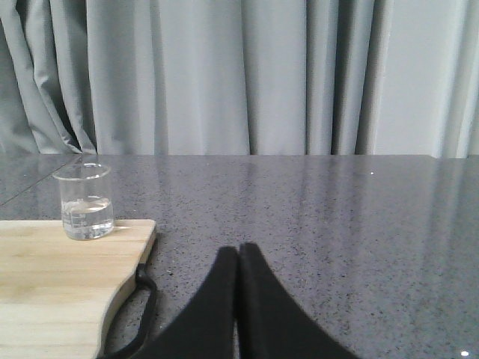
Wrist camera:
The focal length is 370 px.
How far must the jaws travel forward to reach the level of the black loop handle at (138, 314), in inches?
about 4.6 inches
Before approaching the black loop handle at (138, 314), how far must I move horizontally and vertically to be lined up, in inches?
2.9 inches left, then 4.8 inches down
